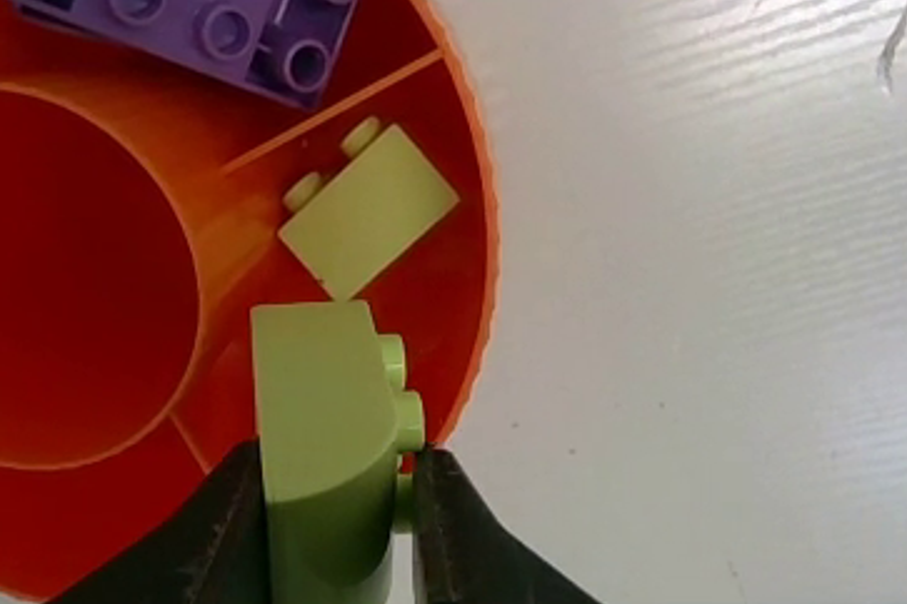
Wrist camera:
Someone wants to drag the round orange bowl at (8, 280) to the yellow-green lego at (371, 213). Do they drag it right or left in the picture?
right
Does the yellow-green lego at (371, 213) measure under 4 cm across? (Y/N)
Y.
